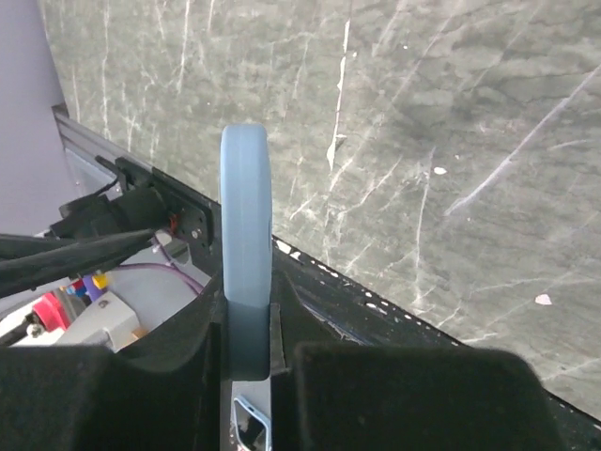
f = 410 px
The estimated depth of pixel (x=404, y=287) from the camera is 34.6 cm.
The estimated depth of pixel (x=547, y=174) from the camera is 23.9 cm.
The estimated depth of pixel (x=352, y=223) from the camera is 34.9 cm.
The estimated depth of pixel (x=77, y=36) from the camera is 50.0 cm.
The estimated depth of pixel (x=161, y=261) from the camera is 63.2 cm.
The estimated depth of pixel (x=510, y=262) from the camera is 27.7 cm.
